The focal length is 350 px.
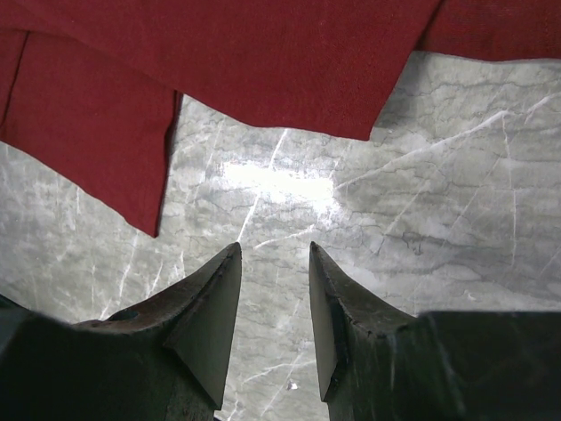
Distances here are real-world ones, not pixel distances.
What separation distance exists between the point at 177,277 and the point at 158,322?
20.8cm

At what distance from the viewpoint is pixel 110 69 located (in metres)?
0.236

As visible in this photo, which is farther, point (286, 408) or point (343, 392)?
point (286, 408)

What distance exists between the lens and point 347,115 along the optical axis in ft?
0.496

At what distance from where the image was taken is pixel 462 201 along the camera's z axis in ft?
0.520

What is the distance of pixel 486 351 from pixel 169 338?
5.2 centimetres

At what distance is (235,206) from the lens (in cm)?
22.2

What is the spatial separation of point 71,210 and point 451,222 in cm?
30.3

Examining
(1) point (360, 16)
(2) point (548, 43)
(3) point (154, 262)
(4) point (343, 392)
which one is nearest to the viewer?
(4) point (343, 392)

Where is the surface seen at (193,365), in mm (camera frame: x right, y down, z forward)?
(-20, 35, 79)

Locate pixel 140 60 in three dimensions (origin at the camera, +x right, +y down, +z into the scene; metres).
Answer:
(-0.084, -0.090, 0.210)

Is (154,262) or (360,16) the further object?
(154,262)

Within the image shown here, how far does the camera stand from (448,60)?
0.146 m

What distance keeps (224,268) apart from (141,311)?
3.9 cm

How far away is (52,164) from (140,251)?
113mm

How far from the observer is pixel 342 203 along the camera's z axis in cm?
18.7

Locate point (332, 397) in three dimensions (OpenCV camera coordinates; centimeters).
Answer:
(1.2, 4.4, 8.1)

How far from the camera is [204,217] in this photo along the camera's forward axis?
237mm

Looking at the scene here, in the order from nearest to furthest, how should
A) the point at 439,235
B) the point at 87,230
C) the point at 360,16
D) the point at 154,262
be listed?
the point at 360,16 → the point at 439,235 → the point at 154,262 → the point at 87,230

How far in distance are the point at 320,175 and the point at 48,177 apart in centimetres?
26.1

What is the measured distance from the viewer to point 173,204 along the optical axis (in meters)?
0.247

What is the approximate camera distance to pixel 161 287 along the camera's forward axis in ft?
0.918

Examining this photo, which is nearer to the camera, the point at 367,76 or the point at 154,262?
the point at 367,76
